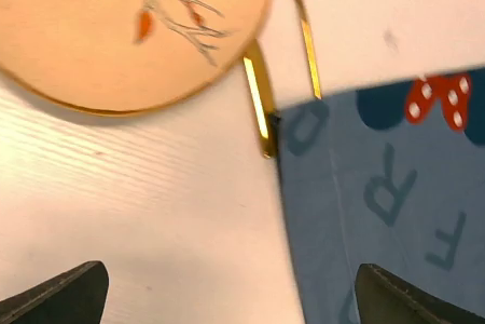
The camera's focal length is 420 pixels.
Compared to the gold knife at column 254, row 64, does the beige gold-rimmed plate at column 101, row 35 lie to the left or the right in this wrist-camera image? left
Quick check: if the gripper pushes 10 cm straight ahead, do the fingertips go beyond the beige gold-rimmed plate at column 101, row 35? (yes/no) No
